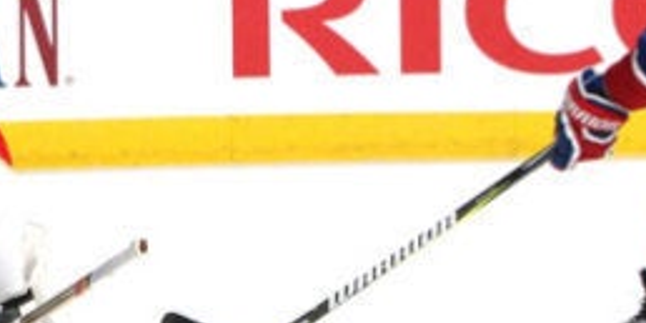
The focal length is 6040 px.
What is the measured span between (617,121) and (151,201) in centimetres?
566

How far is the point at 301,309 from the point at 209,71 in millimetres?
5419

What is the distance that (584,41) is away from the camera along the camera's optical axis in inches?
713

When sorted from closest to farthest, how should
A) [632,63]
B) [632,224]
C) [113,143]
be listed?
[632,63] → [632,224] → [113,143]

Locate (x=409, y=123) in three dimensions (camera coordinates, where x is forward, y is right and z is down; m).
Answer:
(17.99, 0.26, -0.11)

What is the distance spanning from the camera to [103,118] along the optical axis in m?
17.8

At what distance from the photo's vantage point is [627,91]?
10.3 meters

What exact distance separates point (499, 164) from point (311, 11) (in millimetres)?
763

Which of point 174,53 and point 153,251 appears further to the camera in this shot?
point 174,53

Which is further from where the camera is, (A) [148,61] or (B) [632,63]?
(A) [148,61]

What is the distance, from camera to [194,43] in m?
17.9

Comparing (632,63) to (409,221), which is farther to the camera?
(409,221)

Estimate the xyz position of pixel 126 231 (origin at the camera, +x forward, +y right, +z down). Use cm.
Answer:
(1504, -49, 17)

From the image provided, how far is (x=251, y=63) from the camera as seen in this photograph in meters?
17.9

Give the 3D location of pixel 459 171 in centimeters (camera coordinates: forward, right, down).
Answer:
(1737, 39, 3)

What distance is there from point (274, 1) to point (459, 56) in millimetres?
583

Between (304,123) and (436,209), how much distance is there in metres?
2.21

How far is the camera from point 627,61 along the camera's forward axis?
1031 centimetres

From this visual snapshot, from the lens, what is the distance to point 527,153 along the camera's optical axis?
1803 cm

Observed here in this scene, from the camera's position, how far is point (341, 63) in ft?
59.1

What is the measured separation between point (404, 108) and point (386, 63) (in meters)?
0.15

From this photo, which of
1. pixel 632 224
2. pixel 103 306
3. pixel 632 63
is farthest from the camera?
pixel 632 224

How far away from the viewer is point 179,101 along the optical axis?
1785cm
